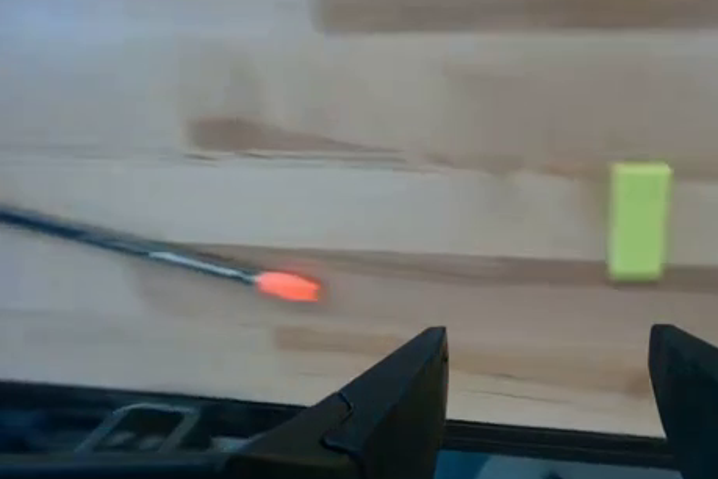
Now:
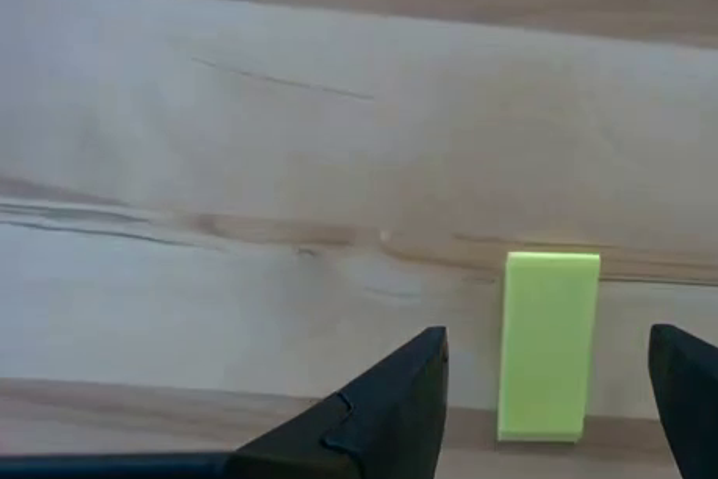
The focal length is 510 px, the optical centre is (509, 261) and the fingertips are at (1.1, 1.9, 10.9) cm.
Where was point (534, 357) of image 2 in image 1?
[630, 228]
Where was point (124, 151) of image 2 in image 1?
[393, 121]
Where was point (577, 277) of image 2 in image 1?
[656, 182]
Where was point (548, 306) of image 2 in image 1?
[637, 199]
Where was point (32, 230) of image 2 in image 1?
[346, 167]
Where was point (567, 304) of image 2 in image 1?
[649, 198]
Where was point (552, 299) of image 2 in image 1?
[640, 195]
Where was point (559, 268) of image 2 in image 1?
[644, 177]
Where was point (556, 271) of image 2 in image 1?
[642, 179]
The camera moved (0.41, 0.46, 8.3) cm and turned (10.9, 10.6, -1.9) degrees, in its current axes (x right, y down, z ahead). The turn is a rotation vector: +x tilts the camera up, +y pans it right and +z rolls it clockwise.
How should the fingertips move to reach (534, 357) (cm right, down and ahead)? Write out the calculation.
Match in image 1: (630, 228)
Lens distortion: small
With the camera's turn undone = (630, 228) rotated by (-10.9, -10.6, 1.9) degrees = (533, 328)
Disparity in y = 328 - 357 = -29 px
Pixels from centre = 328 - 261 = 67 px
Depth = (focal length * move down - pixels from centre * move ahead) / disparity = (510 * 0.46 - 67 * 8.3) / (-29) = (234.6 - 556.1) / (-29) = -321.5 / (-29) = 11.1 cm
Right of the camera = (x - centre x) * depth / focal length = (534 - 509) * 11.1 / 510 = 0.5 cm
Down from the camera = (y - centre y) * depth / focal length = (357 - 261) * 11.1 / 510 = 2.1 cm
From the fingertips = (right, down, depth) - fingertips = (0.5, 2.1, 11.1) - (1.1, 1.9, 10.9) = (-0.6, 0.2, 0.2) cm
Between the fingers? yes
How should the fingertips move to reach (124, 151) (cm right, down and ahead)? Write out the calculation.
Match in image 1: (393, 121)
Lens distortion: small
With the camera's turn undone = (393, 121) rotated by (-10.9, -10.6, 1.9) degrees = (297, 211)
Disparity in x = 297 - 124 = 173 px
Pixels from centre = 297 - 509 = -212 px
Depth = (focal length * move right - pixels from centre * move ahead) / disparity = (510 * 0.41 - (-212) * 8.3) / 173 = (209.1 - (-1759.6)) / 173 = 1968.7 / 173 = 11.4 cm
Right of the camera ≈ -8.8 cm
Down from the camera ≈ -2.5 cm
From the fingertips = (right, down, depth) - fingertips = (-8.8, -2.5, 11.4) - (1.1, 1.9, 10.9) = (-9.9, -4.4, 0.5) cm
Between the fingers? no
